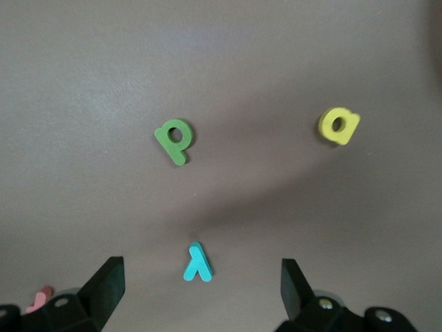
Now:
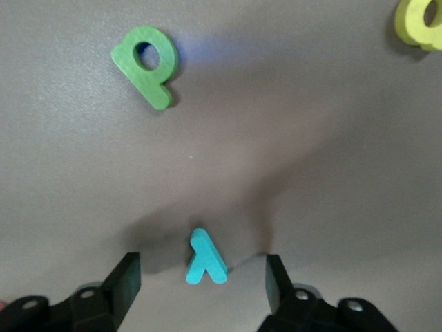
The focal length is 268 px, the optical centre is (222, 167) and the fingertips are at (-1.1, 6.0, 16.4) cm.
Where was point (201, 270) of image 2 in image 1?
[194, 271]
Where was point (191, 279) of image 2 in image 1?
[187, 277]
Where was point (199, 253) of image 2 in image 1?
[194, 259]
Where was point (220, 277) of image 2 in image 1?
[207, 277]
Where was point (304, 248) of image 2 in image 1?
[267, 258]
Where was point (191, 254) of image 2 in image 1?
[188, 259]
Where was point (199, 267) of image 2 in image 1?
[193, 268]
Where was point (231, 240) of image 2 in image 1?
[216, 251]
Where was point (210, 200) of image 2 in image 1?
[204, 223]
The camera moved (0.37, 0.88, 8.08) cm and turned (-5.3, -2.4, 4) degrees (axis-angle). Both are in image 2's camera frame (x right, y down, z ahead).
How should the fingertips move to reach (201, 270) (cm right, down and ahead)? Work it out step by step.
In image 1: (194, 271)
Lens distortion: small
With the camera's turn undone = (194, 271) rotated by (5.3, 2.4, -4) degrees = (212, 244)
Disparity in y = 244 - 270 = -26 px
Pixels from centre = 244 - 167 = 77 px
Depth = (focal length × move down - pixels from centre × move ahead) / disparity = (268 × 0.88 - 77 × 8.08) / (-26) = (235.84 - 622.16) / (-26) = -386.32 / (-26) = 14.9 cm
Right of the camera = (x - centre x) × depth / focal length = (201 - 222) × 14.9 / 268 = -1.2 cm
Down from the camera = (y - centre y) × depth / focal length = (270 - 167) × 14.9 / 268 = 5.7 cm
From the fingertips = (right, down, depth) - fingertips = (-1.2, 5.7, 14.9) - (-1.1, 6.0, 16.4) = (-0.1, -0.3, -1.5) cm
Is that point where the fingertips would close? yes
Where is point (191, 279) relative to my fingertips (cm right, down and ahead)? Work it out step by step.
In image 1: (187, 277)
Lens distortion: small
With the camera's turn undone = (187, 277) rotated by (5.3, 2.4, -4) degrees = (206, 250)
Disparity in y = 250 - 279 = -29 px
Pixels from centre = 250 - 167 = 83 px
Depth = (focal length × move down - pixels from centre × move ahead) / disparity = (268 × 0.88 - 83 × 8.08) / (-29) = (235.84 - 670.64) / (-29) = -434.8 / (-29) = 15.0 cm
Right of the camera = (x - centre x) × depth / focal length = (191 - 222) × 15.0 / 268 = -1.7 cm
Down from the camera = (y - centre y) × depth / focal length = (279 - 167) × 15.0 / 268 = 6.3 cm
From the fingertips = (right, down, depth) - fingertips = (-1.7, 6.3, 15.0) - (-1.1, 6.0, 16.4) = (-0.6, 0.3, -1.4) cm
Is that point where the fingertips would close? yes
